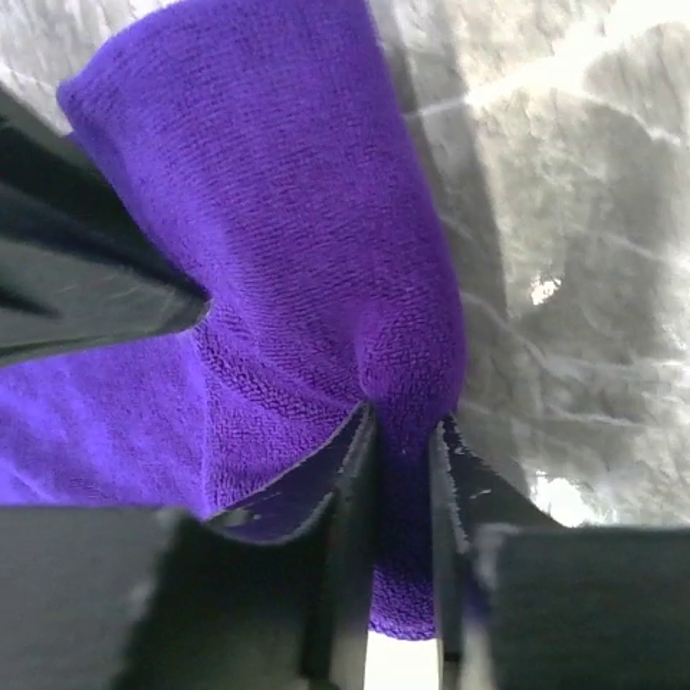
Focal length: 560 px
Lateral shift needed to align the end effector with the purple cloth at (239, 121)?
left: 3.7 cm
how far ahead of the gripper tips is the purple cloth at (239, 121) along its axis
~3.6 cm
